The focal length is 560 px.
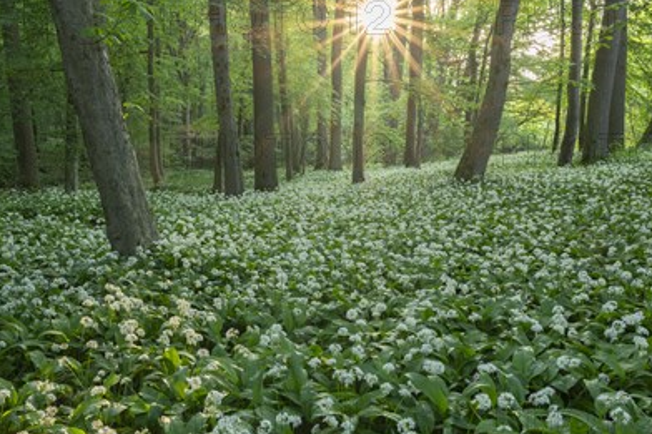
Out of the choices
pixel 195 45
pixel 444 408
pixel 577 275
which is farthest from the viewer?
pixel 195 45

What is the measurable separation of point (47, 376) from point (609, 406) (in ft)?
13.9

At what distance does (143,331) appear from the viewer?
5139 mm

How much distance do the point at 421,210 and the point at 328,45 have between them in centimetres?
2051

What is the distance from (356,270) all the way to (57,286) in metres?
3.62

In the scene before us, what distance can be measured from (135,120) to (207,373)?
17.5 metres

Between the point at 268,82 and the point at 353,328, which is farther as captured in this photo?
the point at 268,82

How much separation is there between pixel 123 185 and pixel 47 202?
7037 mm

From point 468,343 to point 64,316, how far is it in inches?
153

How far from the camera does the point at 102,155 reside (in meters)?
7.31

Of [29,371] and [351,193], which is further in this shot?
[351,193]

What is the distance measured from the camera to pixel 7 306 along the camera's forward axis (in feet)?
18.7

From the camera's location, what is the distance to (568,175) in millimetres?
13985

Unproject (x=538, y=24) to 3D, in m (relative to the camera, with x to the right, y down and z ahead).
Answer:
(10.35, -9.43, 26.98)

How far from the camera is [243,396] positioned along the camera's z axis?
170 inches

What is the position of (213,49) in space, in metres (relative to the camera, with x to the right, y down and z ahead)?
(-2.88, -4.31, 14.19)

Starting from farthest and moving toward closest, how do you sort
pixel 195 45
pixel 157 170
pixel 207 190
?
pixel 195 45 → pixel 157 170 → pixel 207 190

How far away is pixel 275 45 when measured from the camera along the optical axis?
21.9 meters

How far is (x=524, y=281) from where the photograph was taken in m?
6.64

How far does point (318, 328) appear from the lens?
5815 mm

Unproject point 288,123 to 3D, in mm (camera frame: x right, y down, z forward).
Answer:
(-1753, -4381, 26098)

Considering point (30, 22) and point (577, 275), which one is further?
point (30, 22)

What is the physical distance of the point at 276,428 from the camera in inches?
153
